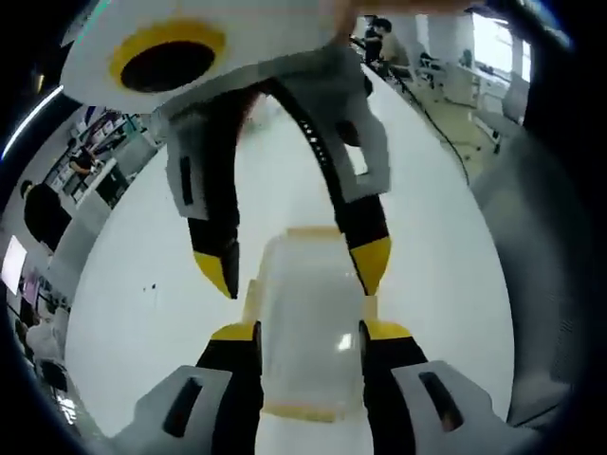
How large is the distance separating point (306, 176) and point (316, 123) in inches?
12.48

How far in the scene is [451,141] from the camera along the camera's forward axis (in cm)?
160.6

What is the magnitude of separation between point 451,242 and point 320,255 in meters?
0.198

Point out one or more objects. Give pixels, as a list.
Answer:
- yellow latches (252, 301)
- white table (143, 313)
- clear plastic food container (309, 326)

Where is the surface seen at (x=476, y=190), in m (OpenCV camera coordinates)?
(0.323, -0.073, 0.284)

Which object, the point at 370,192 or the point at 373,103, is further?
the point at 373,103

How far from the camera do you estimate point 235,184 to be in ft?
1.363

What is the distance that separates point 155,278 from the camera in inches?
11.85

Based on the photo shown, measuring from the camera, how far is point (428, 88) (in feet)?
7.759

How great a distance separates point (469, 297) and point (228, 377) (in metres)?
0.277

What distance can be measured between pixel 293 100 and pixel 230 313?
0.262 meters

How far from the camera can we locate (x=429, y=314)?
19.5 cm

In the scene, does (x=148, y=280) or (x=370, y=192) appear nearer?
(x=370, y=192)

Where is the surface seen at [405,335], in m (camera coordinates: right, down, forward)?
(0.044, 0.049, 0.074)

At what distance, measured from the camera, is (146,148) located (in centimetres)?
172.0

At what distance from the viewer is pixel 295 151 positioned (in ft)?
1.469

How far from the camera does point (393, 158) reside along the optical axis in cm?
37.2

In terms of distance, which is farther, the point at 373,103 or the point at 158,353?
the point at 373,103
